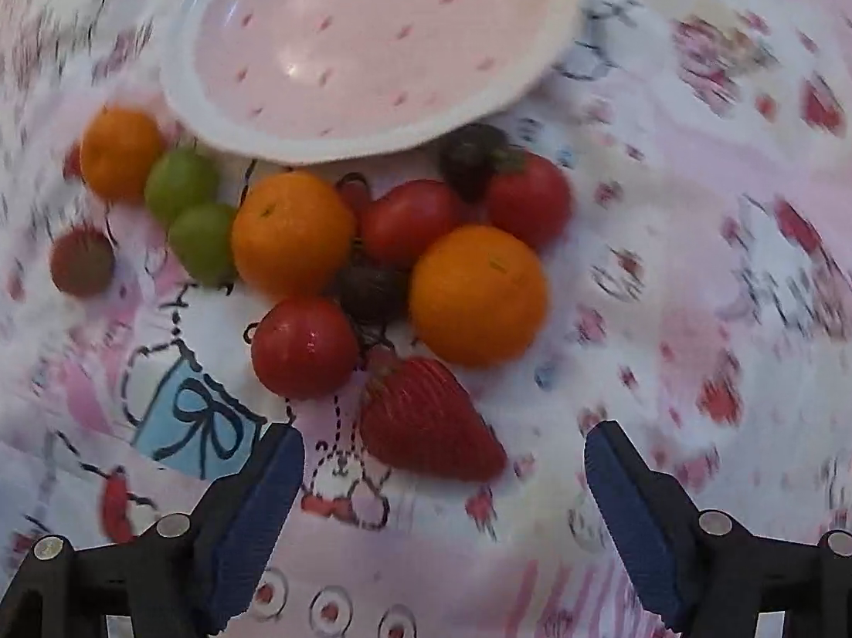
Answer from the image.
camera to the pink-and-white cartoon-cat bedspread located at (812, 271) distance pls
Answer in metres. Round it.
Roughly 0.14 metres from the viewpoint.
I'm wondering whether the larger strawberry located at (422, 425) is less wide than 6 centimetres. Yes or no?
Yes.
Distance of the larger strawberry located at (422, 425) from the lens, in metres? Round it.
Maybe 0.13 metres.
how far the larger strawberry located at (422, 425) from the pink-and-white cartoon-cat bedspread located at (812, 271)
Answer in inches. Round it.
Looks like 6 inches.
